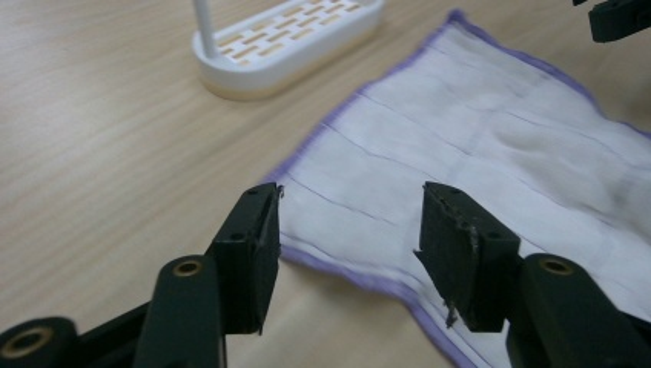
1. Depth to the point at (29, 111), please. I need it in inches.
About 8 in from the camera.
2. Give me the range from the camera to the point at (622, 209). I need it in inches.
8 in from the camera.
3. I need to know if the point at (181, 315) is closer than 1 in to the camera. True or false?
False
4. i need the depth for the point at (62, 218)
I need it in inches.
The camera is 7 in from the point at (62, 218).
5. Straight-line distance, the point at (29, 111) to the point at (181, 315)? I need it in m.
It's about 0.23 m.
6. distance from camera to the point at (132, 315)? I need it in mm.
The camera is 65 mm from the point at (132, 315).
